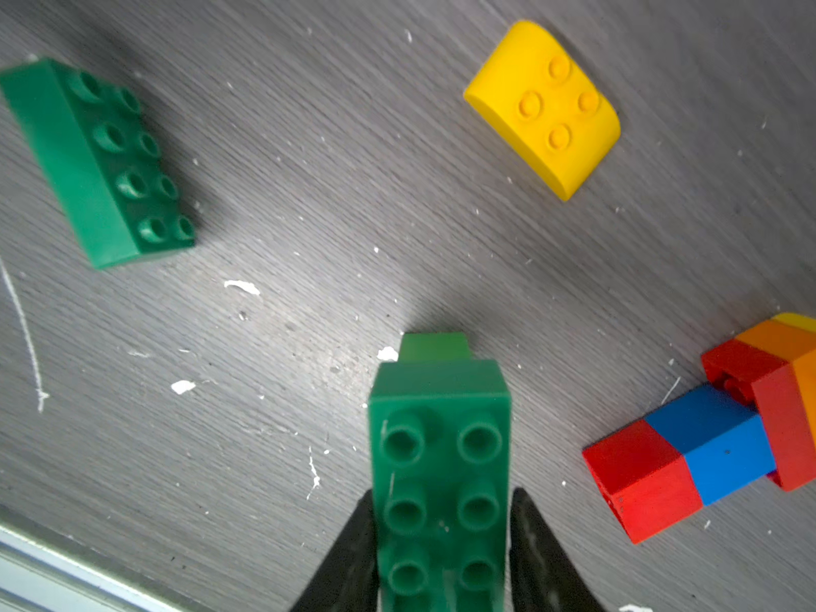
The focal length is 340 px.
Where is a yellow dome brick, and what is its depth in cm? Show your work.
Position in the image: (544, 108)
Edges: (493, 51), (599, 162)
Size in pixels = √((599 - 493)² + (162 - 51)²) = 153 px
Actual size ≈ 5.8 cm
Distance = focal length · actual size / size in pixels = 340 · 5.8 / 153 = 12.9 cm
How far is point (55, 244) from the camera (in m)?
0.155
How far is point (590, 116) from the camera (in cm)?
13.4
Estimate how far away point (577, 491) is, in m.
0.196
